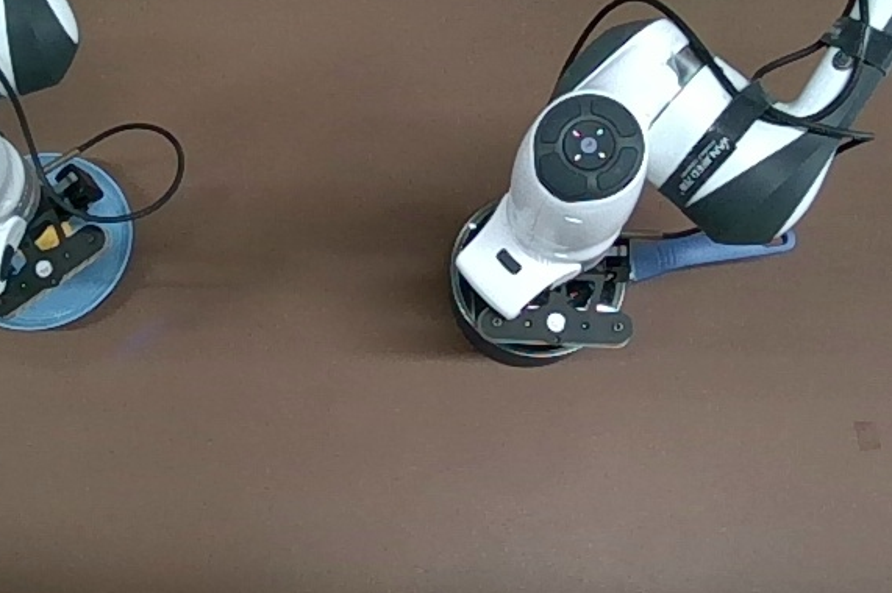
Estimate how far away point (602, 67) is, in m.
0.68
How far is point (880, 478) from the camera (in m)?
1.02
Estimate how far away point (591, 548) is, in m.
1.00
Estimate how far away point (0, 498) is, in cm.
101.9
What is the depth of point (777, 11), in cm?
119.5
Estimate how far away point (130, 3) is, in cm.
120.0
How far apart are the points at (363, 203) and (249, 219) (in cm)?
12.6
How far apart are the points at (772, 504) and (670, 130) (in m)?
0.52
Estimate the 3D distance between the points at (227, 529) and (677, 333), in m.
0.51
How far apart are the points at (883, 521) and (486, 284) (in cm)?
54.4
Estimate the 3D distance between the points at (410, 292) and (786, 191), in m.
0.50
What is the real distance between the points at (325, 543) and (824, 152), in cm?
60.4
